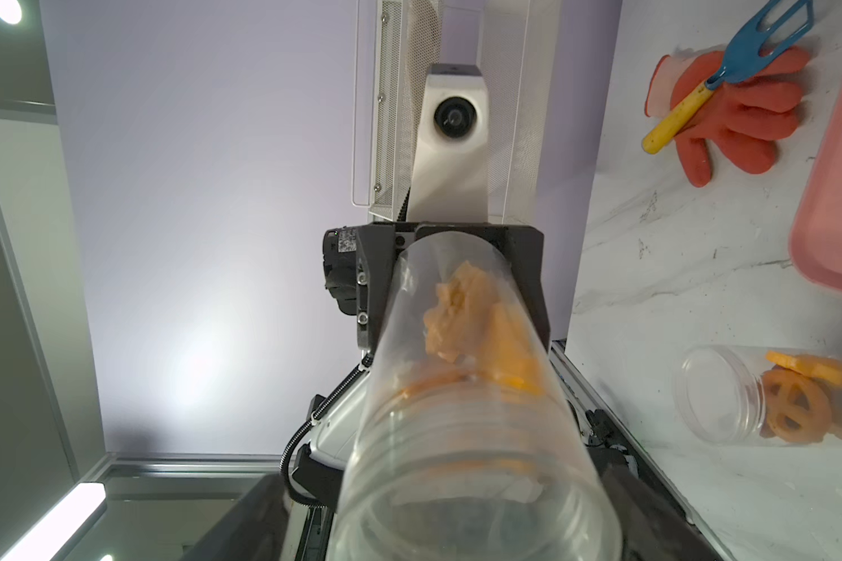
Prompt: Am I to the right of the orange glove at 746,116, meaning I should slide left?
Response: No

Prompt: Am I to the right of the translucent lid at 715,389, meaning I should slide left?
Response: No

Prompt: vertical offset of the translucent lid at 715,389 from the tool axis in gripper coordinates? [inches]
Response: down 3.8

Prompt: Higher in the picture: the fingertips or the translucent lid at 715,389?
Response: The translucent lid at 715,389

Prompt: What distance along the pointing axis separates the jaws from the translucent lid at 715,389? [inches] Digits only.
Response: 5.6

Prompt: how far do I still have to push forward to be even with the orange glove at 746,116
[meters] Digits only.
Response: 0.330

